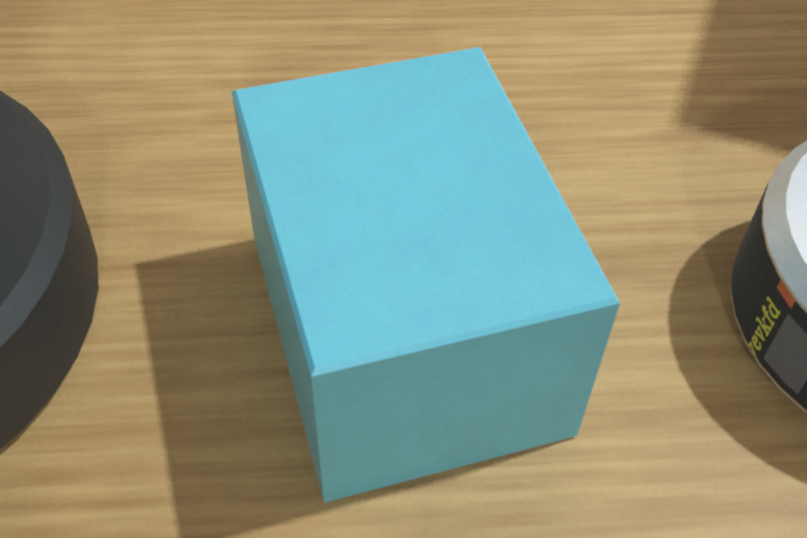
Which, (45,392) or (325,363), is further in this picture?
(45,392)

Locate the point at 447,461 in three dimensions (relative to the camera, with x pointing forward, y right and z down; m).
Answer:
(0.213, 0.010, 0.043)

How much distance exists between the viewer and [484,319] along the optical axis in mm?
179

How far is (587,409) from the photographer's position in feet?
0.747

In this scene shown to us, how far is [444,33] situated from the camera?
31.7 centimetres

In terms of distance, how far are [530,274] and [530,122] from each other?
115 mm

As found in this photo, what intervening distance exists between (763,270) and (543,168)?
0.200 ft

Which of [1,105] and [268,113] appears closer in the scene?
[268,113]

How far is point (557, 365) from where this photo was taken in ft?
0.637

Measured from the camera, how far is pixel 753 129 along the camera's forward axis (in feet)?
0.952

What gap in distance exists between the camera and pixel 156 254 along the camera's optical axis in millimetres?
255

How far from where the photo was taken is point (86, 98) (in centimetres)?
29.3

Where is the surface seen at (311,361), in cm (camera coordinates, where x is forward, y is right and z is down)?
(17.2, -1.6, 1.6)

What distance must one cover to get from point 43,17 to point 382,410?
0.675 feet

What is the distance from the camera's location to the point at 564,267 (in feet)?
0.612

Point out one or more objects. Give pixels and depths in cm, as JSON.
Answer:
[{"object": "block", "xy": [419, 269], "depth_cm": 18.6}]

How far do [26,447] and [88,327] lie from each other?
3.2 cm

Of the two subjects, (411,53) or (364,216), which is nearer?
(364,216)
